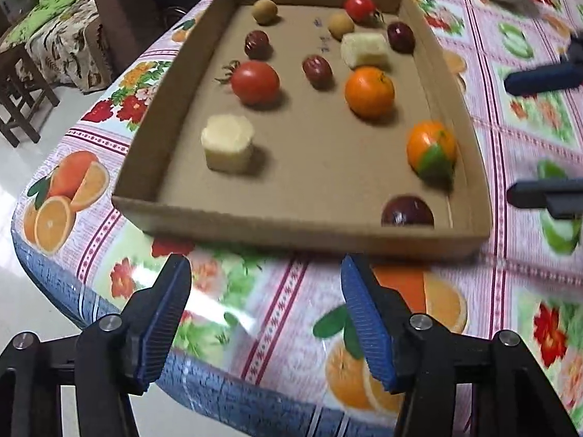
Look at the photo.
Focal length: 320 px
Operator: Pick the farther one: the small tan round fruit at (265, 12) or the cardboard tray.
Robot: The small tan round fruit
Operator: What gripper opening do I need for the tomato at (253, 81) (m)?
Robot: 0.035 m
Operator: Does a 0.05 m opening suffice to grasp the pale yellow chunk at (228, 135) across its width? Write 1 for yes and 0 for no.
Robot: 1
